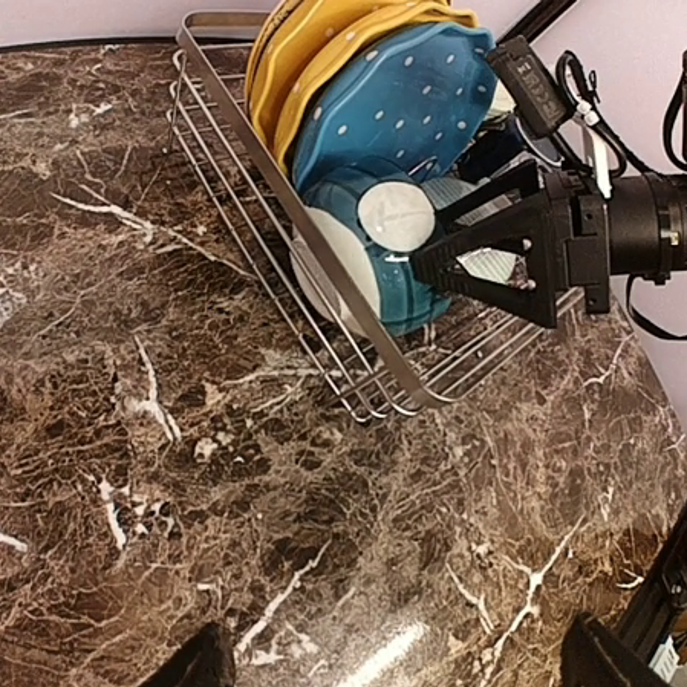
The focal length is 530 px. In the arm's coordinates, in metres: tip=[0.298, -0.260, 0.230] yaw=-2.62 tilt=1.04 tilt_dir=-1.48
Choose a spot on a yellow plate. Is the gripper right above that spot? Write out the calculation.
Yellow plate: at (381, 22)
Going straight down, the gripper lands at: (173, 621)
Error right in the picture: about 0.017 m
Error up in the picture: about 0.312 m
Picture right, in the arm's axes = (cos(yaw), sin(yaw)) = (cos(-2.62), sin(-2.62)) = (-0.867, -0.498)
Picture up, in the arm's axes = (-sin(yaw), cos(yaw)) = (0.498, -0.867)
Move = error right * picture right + error up * picture up = 0.017 * (-0.867, -0.498) + 0.312 * (0.498, -0.867) = (0.141, -0.279) m
Goal = tip + move = (0.298, -0.260) + (0.141, -0.279) = (0.439, -0.539) m
Length of the move = sqrt(0.141^2 + (-0.279)^2) = 0.313 m
Lined up (within 0.02 m)? 0.313 >= 0.02, so no
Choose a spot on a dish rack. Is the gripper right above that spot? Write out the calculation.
Dish rack: at (433, 363)
Going straight down, the gripper lands at: (173, 621)
Error right in the picture: about 0.187 m
Error up in the picture: about 0.213 m
Picture right, in the arm's axes = (cos(yaw), sin(yaw)) = (cos(-2.62), sin(-2.62)) = (-0.867, -0.498)
Picture up, in the arm's axes = (-sin(yaw), cos(yaw)) = (0.498, -0.867)
Move = error right * picture right + error up * picture up = 0.187 * (-0.867, -0.498) + 0.213 * (0.498, -0.867) = (-0.056, -0.278) m
Goal = tip + move = (0.298, -0.260) + (-0.056, -0.278) = (0.242, -0.538) m
Length of the move = sqrt((-0.056)^2 + (-0.278)^2) = 0.284 m
Lined up (within 0.02 m)? 0.284 >= 0.02, so no
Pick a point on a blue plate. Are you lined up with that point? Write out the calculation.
Blue plate: at (409, 103)
Going straight down, the gripper lands at: (173, 621)
Error right in the picture: about 0.075 m
Error up in the picture: about 0.333 m
Picture right, in the arm's axes = (cos(yaw), sin(yaw)) = (cos(-2.62), sin(-2.62)) = (-0.867, -0.498)
Picture up, in the arm's axes = (-sin(yaw), cos(yaw)) = (0.498, -0.867)
Move = error right * picture right + error up * picture up = 0.075 * (-0.867, -0.498) + 0.333 * (0.498, -0.867) = (0.101, -0.326) m
Goal = tip + move = (0.298, -0.260) + (0.101, -0.326) = (0.399, -0.586) m
Length of the move = sqrt(0.101^2 + (-0.326)^2) = 0.341 m
Lined up (within 0.02 m)? 0.341 >= 0.02, so no
